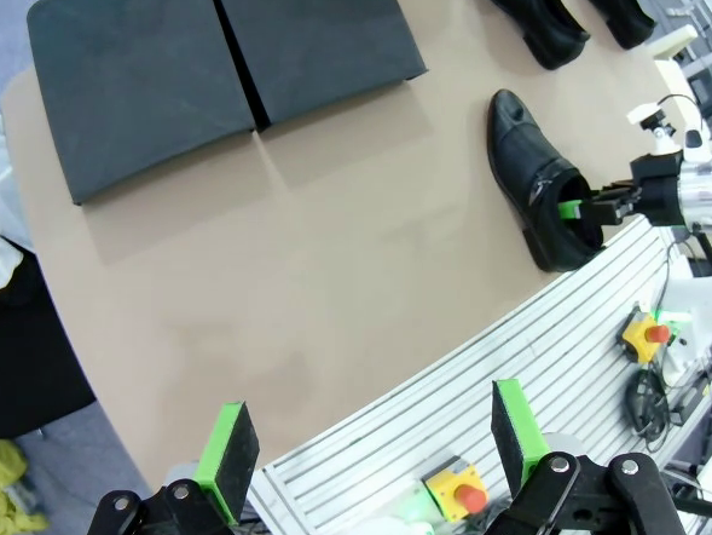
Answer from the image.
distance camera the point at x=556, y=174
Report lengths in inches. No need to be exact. 20 in.
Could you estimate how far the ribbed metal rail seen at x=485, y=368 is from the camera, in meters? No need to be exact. 0.70 m.
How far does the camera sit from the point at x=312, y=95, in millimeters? 460 mm.
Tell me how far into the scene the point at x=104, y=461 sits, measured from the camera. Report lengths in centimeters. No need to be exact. 115 cm.
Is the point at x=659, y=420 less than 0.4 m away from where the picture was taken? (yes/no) No.
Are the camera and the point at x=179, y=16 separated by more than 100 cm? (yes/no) No.
